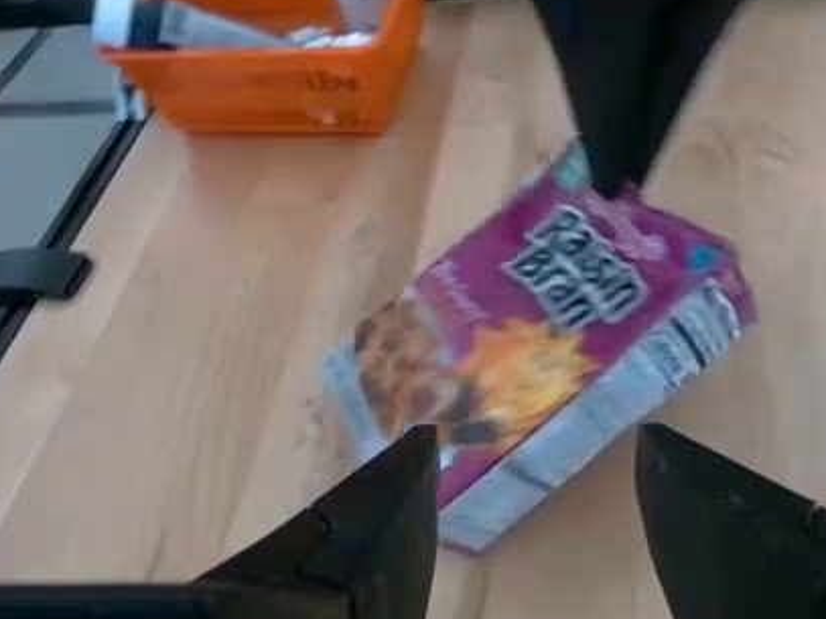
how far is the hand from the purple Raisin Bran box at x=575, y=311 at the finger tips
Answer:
Roughly 3.5 inches
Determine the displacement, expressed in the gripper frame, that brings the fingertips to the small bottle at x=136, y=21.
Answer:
6.8 inches left, 3.5 inches up and 9.9 inches forward
